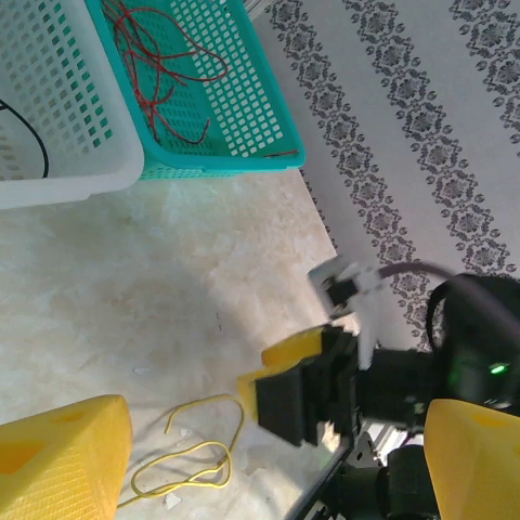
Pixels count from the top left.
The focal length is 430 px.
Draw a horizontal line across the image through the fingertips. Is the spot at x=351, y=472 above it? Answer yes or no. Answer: No.
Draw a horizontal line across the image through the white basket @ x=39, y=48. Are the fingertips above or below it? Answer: Below.
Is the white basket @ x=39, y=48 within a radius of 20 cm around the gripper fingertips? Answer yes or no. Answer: No.
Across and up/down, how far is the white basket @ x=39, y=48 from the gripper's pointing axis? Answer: Left 20.2 cm and up 7.9 cm.
